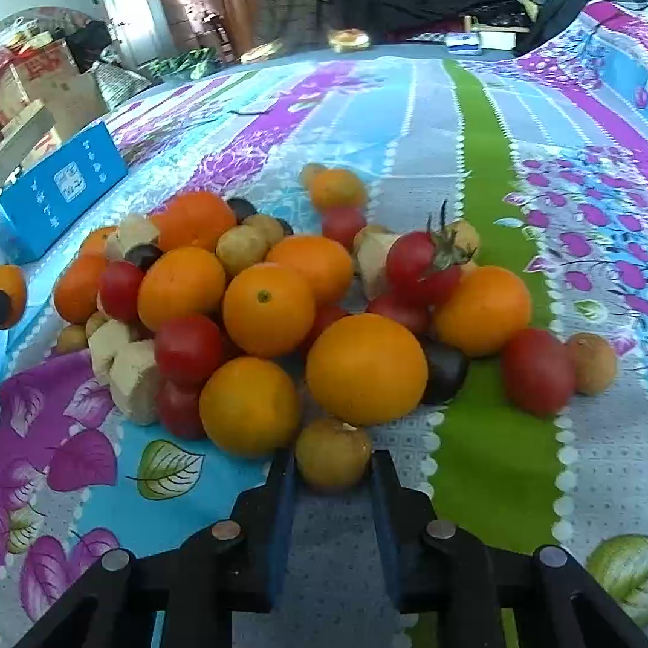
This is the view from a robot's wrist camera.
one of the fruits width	3.2 cm
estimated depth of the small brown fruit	11.1 cm
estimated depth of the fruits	11.7 cm
